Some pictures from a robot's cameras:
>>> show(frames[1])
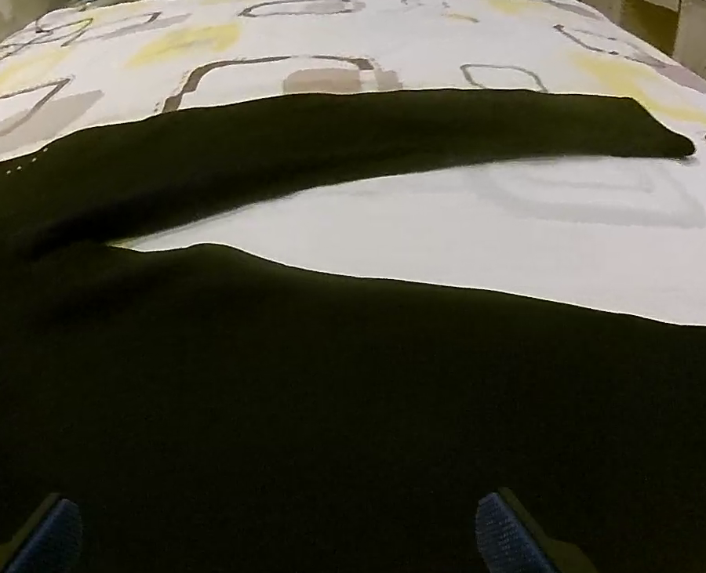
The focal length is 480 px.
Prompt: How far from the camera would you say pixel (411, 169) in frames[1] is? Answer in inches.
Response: 14.4

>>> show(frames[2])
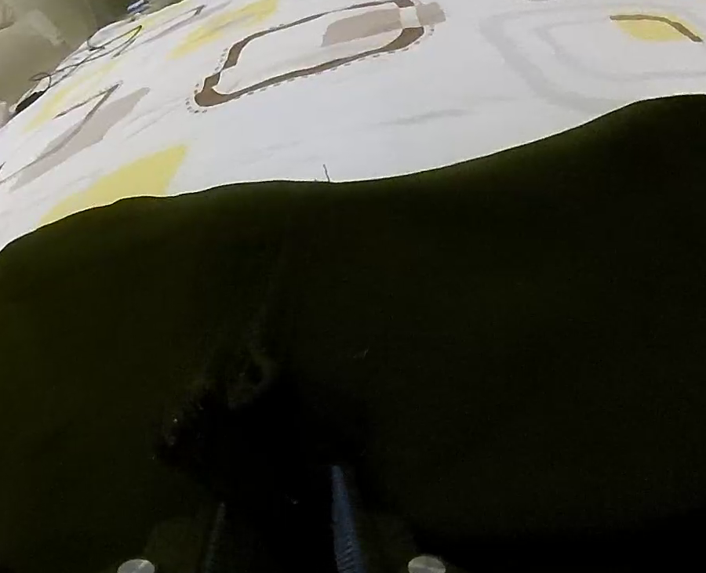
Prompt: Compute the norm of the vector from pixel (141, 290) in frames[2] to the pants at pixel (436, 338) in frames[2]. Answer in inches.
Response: 5.4

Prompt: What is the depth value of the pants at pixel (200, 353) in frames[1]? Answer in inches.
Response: 8.7

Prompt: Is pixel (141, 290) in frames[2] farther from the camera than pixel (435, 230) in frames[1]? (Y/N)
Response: N

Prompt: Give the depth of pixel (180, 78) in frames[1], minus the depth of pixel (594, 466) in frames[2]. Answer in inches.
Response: 18.1

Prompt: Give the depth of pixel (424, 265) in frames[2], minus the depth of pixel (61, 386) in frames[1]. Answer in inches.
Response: -1.4

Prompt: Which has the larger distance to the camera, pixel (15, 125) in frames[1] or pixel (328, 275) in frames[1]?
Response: pixel (15, 125) in frames[1]

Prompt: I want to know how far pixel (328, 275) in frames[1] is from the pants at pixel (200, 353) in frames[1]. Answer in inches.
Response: 3.3

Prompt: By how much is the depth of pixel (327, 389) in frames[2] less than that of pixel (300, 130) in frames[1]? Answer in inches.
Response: 9.9

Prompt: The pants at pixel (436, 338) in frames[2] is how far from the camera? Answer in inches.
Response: 5.7

